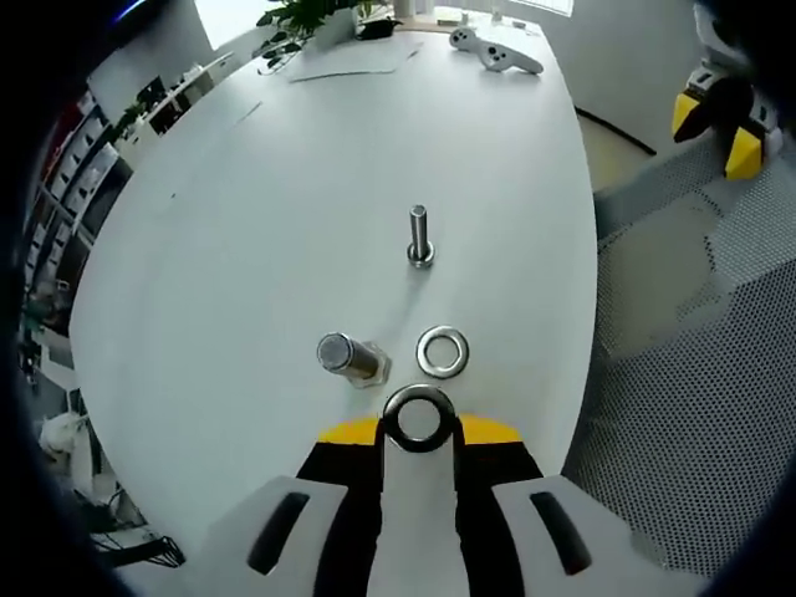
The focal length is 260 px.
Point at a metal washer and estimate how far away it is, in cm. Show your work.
Pixel: (449, 332)
Endpoints: (416, 352), (468, 352)
Apparent size = 468 - 416 = 52 px
True size ≈ 3.6 cm
Distance from the camera = focal length * true size / apparent size = 260 * 3.6 / 52 = 18.0 cm
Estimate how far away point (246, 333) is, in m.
0.191
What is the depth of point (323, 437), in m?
0.084
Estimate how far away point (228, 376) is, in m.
0.179
